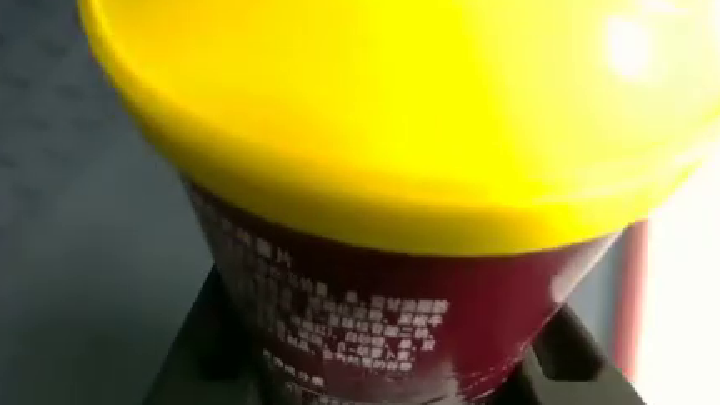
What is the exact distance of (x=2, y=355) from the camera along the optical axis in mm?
230

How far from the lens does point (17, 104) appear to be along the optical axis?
251 mm

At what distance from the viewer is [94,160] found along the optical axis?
0.30 m

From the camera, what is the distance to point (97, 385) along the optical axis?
0.743 ft

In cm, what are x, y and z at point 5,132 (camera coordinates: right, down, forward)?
(-16.4, -3.2, 24.8)

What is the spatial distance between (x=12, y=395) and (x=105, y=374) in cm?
3.9

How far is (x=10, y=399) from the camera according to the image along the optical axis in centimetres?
22.0

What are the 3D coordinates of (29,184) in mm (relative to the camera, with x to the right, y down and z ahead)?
(-167, -9, 269)

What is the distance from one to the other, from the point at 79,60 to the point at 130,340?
0.489 ft

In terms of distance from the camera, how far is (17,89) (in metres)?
0.25

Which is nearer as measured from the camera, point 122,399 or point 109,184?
point 122,399

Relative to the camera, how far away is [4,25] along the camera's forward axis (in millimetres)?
233

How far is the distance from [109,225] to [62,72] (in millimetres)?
81

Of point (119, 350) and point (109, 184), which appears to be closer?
point (119, 350)

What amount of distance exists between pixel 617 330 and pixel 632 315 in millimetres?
13

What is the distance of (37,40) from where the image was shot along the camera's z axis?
0.833 ft
